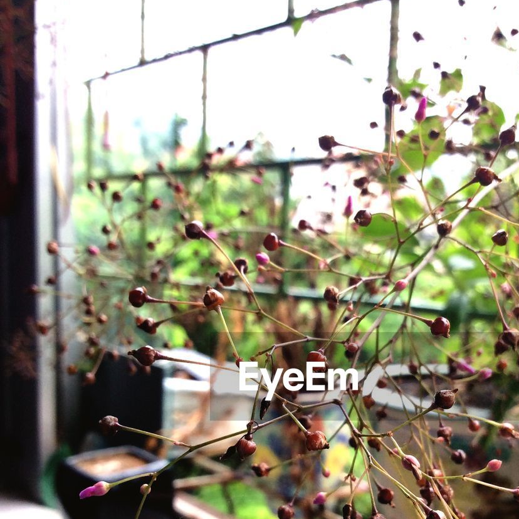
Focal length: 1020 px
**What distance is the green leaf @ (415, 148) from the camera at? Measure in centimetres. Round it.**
roughly 56 cm

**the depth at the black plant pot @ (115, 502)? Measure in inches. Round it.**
roughly 27 in

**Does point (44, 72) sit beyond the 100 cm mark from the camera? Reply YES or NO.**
NO

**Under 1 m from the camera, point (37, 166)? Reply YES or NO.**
YES

